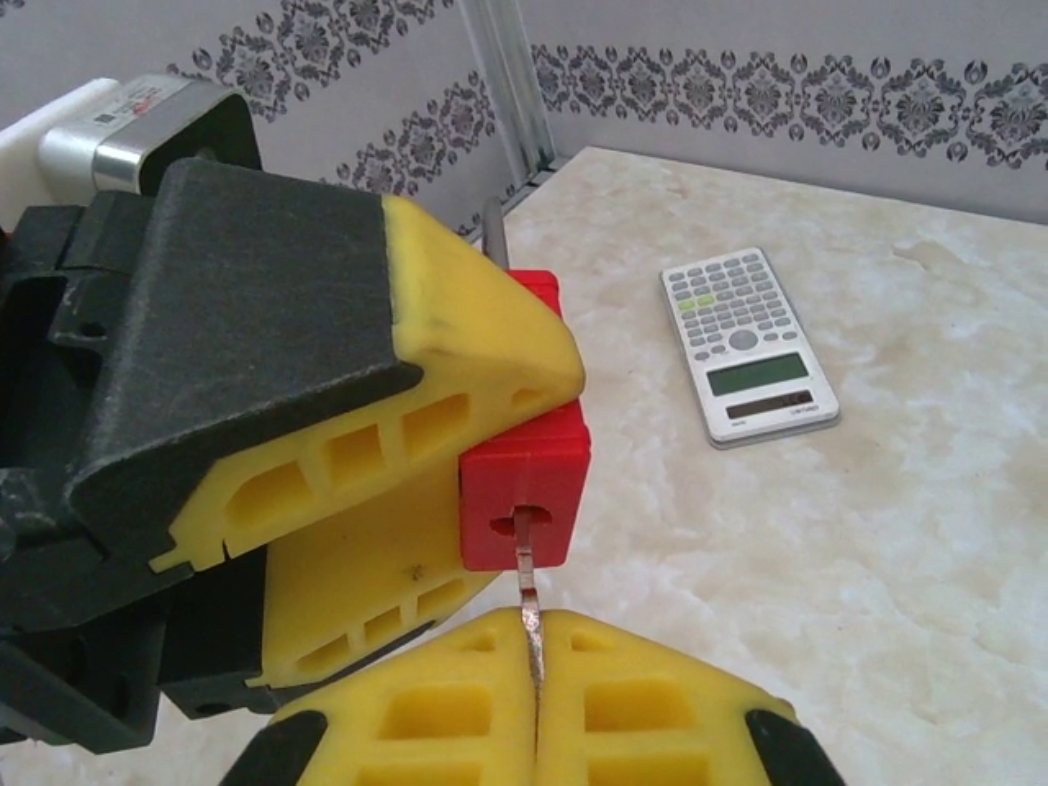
Tell me how wide the calculator is. Give it in centimeters.
7.8

